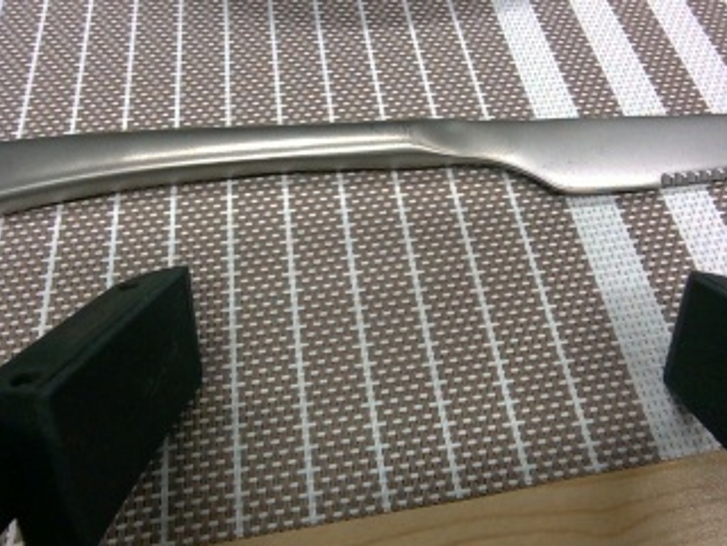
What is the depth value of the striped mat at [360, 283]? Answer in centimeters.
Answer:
10.6 cm
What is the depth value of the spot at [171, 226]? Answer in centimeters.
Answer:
11.4 cm
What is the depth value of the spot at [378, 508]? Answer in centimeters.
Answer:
8.8 cm
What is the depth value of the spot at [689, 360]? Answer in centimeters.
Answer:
7.8 cm
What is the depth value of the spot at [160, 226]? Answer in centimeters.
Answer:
11.4 cm
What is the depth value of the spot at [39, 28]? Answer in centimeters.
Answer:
14.3 cm
